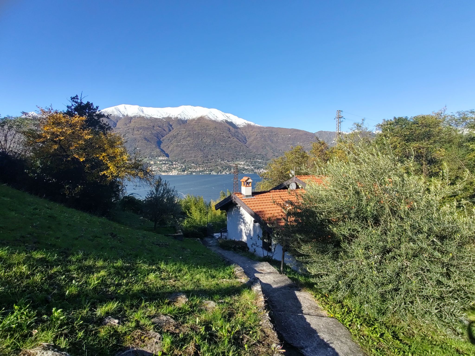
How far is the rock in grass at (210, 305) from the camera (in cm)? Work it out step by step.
Edges: (202, 304), (217, 305)
Physical size ≈ 29.5 cm
Size in the image = √((217 - 202)² + (305 - 304)²) = 15 px
Focal length ≈ 230 px
Distance from the camera = focal length · physical size / size in the image = 230 · 29.5 / 15 = 452.3 cm
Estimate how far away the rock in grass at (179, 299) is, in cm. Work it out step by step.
Edges: (168, 299), (188, 299)
Physical size ≈ 40.0 cm
Size in the image = 188 - 168 = 20 px
Distance from the camera = focal length · physical size / size in the image = 230 · 40.0 / 20 = 460.0 cm
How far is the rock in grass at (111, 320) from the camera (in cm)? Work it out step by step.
Edges: (102, 320), (120, 321)
Physical size ≈ 27.0 cm
Size in the image = √((120 - 102)² + (321 - 320)²) = 18 px
Distance from the camera = focal length · physical size / size in the image = 230 · 27.0 / 18 = 345.0 cm
